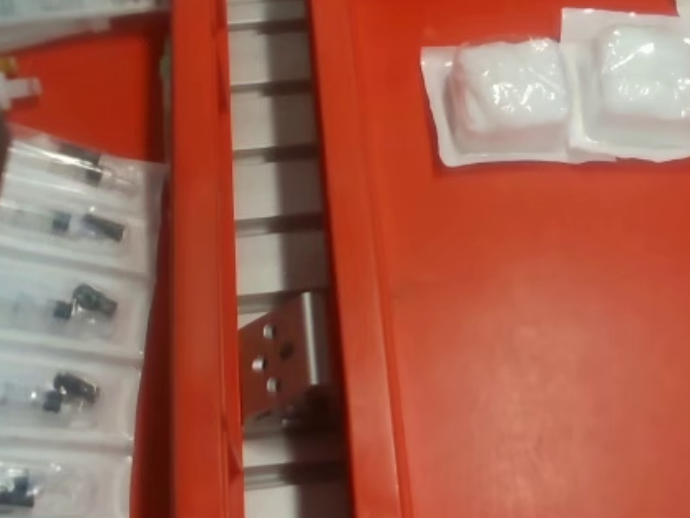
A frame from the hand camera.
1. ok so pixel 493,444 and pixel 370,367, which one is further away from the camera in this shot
pixel 493,444
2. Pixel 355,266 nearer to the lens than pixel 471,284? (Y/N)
Y
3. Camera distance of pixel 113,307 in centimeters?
approx. 42.2cm
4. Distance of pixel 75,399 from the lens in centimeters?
approx. 40.4cm
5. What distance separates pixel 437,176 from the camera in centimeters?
approx. 47.8cm
